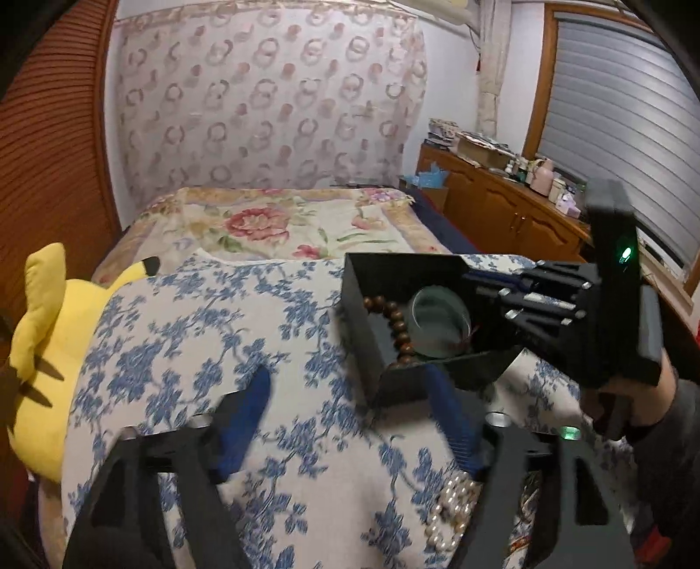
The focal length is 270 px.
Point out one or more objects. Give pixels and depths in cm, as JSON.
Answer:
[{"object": "blue-flowered cloth", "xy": [183, 332], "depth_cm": 21.9}]

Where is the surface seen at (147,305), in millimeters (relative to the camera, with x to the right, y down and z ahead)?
(-221, 8, 234)

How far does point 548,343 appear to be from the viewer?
131 mm

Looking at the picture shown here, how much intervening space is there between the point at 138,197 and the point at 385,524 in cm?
230.0

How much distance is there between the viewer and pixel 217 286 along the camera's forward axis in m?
0.274

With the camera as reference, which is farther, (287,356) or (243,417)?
(287,356)

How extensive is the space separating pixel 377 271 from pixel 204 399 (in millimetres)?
193

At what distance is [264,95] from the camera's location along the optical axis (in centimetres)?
138.6

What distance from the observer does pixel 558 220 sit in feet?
3.376

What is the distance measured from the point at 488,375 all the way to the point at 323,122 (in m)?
1.997

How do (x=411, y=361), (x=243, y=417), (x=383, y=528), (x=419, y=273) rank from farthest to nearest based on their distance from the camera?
(x=419, y=273)
(x=411, y=361)
(x=383, y=528)
(x=243, y=417)

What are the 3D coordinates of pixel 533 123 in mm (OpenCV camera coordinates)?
(1309, -1247, 1283)

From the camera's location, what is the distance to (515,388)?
21.6cm

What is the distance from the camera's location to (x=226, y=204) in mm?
1081

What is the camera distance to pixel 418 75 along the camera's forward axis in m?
1.521

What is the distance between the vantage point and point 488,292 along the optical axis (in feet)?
0.640

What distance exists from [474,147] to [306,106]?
3.922 ft
